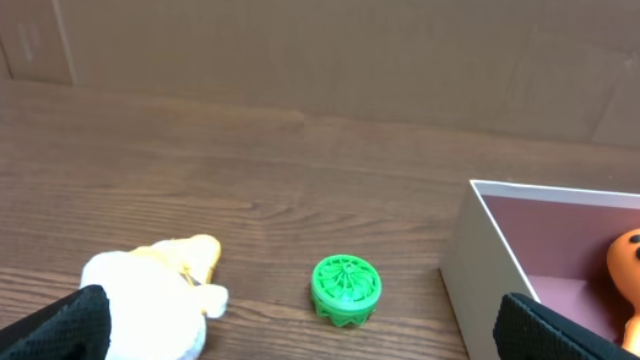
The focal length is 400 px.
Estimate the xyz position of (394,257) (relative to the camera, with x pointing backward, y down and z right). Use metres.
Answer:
(-0.360, 0.069, 0.066)

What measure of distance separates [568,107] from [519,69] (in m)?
0.100

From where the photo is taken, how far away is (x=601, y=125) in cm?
60.2

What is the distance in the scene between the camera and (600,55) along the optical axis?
1.796 ft

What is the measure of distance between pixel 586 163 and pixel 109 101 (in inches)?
27.31

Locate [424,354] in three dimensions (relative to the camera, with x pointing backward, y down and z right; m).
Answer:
(-0.281, 0.121, 0.072)

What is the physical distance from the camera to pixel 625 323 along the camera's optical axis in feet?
0.969

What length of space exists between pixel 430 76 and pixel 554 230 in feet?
1.029

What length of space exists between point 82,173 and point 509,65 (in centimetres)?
56.3

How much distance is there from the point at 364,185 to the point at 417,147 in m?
0.136

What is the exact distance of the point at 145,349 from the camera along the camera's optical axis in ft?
0.649

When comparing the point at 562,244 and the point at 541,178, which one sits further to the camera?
the point at 541,178

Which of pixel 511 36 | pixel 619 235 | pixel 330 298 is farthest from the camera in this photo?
pixel 511 36

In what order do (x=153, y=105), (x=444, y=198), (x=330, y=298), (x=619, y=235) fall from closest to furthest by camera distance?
(x=330, y=298) → (x=619, y=235) → (x=444, y=198) → (x=153, y=105)

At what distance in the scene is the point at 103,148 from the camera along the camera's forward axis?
46.6 centimetres

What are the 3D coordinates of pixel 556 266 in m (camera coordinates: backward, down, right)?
(-0.351, 0.074, 0.203)

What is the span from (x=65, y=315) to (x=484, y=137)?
608 mm

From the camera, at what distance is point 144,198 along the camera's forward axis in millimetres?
394

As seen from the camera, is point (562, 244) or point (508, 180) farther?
point (508, 180)

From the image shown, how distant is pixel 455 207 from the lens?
0.438m

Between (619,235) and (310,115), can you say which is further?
(310,115)

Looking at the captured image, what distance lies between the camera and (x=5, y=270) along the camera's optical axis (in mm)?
300

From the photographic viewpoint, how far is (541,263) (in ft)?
1.150
